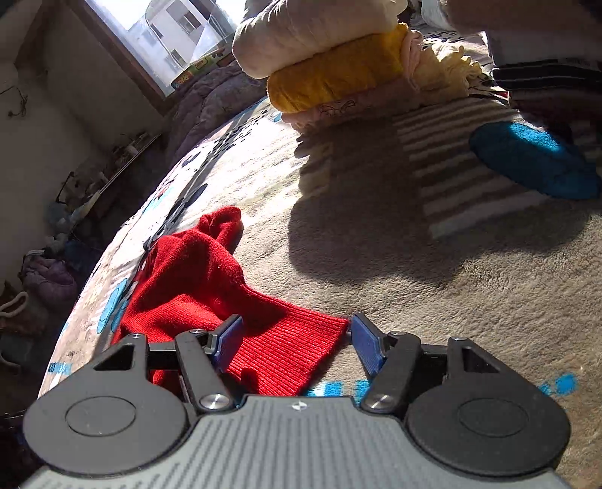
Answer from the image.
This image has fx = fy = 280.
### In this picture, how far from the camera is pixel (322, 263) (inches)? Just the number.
7.6

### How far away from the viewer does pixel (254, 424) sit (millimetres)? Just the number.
49

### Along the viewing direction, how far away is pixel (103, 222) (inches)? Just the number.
56.6

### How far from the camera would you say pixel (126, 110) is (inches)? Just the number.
63.4

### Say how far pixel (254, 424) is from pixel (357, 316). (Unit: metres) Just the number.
0.082

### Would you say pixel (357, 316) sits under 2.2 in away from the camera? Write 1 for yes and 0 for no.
0

